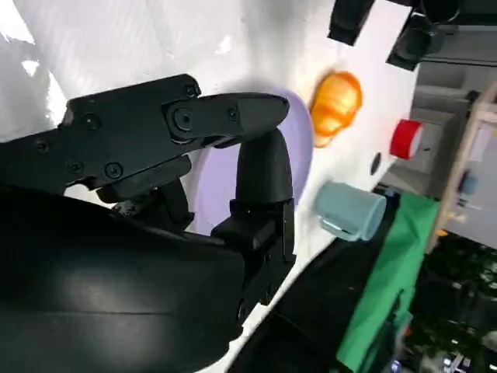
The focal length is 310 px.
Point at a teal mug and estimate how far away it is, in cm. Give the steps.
Pixel: (351, 213)
Edges: (315, 202), (380, 223)
Size in the image = sqrt((380 - 315)^2 + (223 - 202)^2) = 68 px
Real size ≈ 11.2 cm
Depth = focal length * real size / size in the image = 310 * 11.2 / 68 = 51.1 cm
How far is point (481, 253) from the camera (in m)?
3.26
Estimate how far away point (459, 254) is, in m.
3.33
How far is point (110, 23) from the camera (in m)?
0.19
